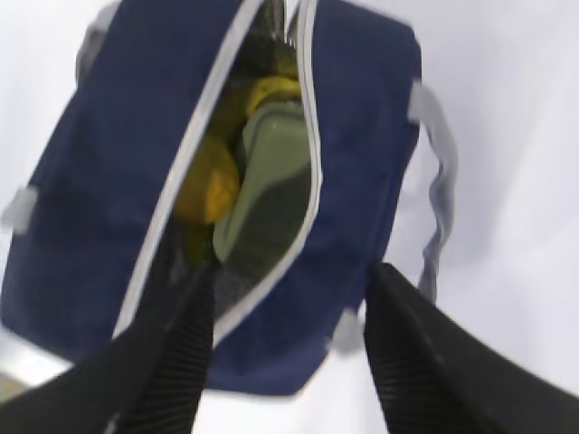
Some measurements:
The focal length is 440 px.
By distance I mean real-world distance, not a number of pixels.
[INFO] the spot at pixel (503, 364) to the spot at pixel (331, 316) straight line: 136 mm
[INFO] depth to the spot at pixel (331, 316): 205 mm
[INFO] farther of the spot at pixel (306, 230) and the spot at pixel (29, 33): The spot at pixel (29, 33)
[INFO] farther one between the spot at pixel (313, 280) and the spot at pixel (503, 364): The spot at pixel (313, 280)
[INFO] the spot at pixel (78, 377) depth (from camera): 70 mm
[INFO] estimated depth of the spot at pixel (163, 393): 78 mm
